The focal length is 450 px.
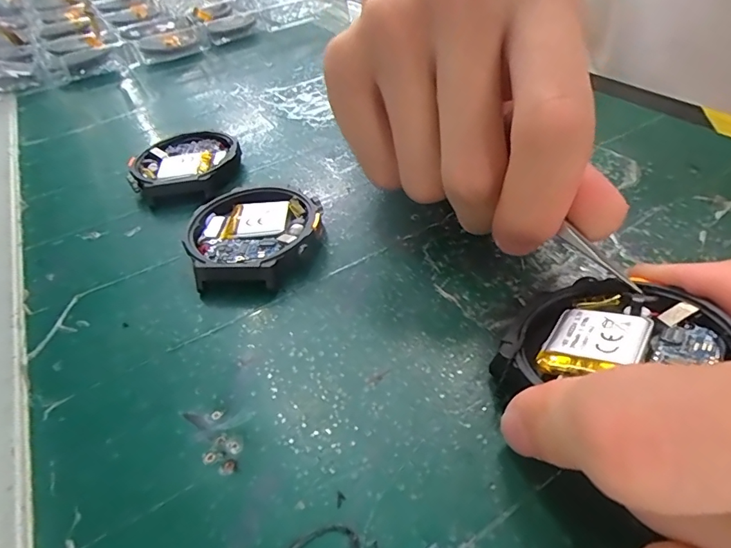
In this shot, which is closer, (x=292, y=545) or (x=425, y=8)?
(x=292, y=545)

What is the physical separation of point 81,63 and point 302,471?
0.358 metres

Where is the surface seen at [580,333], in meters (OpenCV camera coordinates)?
(0.054, 0.015, 0.113)

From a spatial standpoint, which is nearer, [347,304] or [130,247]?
[347,304]

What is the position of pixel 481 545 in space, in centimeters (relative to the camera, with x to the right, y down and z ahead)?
(2.4, 5.6, 9.3)

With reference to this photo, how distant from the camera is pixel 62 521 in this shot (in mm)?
103

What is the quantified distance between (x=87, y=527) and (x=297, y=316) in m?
0.073

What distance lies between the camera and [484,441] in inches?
4.27

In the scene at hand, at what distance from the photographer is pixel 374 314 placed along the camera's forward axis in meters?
0.141

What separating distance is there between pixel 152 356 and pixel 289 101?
187 mm

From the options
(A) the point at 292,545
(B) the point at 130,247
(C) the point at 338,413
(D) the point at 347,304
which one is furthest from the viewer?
(B) the point at 130,247

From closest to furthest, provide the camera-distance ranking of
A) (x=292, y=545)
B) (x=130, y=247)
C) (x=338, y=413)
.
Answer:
1. (x=292, y=545)
2. (x=338, y=413)
3. (x=130, y=247)

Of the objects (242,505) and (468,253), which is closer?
(242,505)

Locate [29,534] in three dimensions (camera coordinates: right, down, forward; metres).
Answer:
(-0.076, 0.059, 0.102)

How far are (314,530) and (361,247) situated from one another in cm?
9.5

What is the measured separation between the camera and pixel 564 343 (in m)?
0.113

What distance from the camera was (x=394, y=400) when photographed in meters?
0.119

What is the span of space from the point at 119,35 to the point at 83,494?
0.385 m

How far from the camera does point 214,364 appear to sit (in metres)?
0.132

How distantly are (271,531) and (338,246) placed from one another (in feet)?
0.315

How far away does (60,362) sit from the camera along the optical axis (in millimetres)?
138

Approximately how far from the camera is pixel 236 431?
4.55 inches

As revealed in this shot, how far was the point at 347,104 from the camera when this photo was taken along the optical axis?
14.9 centimetres
